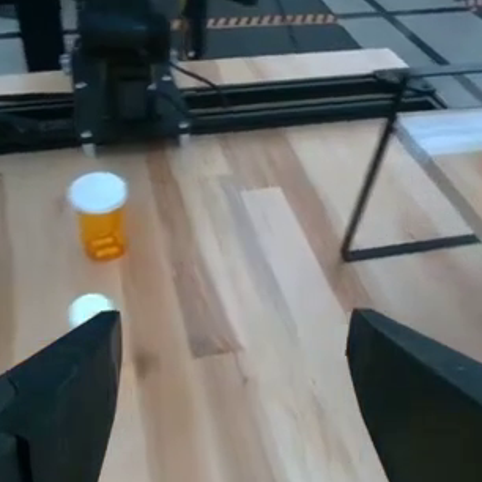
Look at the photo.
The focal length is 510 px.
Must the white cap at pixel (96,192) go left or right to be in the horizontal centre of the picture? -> Right.
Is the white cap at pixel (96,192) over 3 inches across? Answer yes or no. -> No.
